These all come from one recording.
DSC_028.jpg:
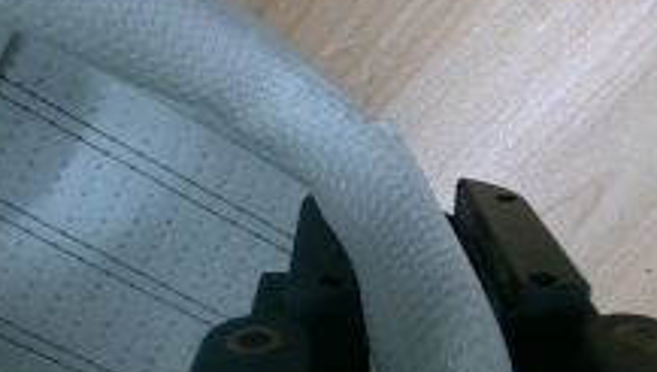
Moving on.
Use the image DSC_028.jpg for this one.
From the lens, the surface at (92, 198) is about 5 inches away.
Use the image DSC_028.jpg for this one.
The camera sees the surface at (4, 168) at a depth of 5 inches.
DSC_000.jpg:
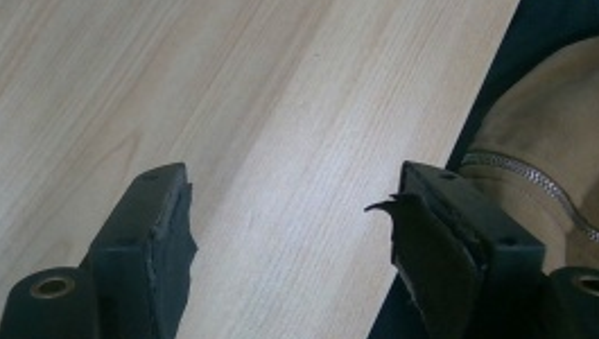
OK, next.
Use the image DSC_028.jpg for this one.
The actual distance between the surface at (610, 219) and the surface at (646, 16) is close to 2 inches.
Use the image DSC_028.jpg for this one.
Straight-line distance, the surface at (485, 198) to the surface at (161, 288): 3 inches.
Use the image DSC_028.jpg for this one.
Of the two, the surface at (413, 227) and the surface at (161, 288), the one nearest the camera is the surface at (413, 227).
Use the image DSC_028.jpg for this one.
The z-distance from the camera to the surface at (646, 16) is 6 inches.
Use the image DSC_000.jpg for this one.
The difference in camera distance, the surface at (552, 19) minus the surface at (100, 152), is 8 inches.
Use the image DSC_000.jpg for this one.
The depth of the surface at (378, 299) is 8 inches.
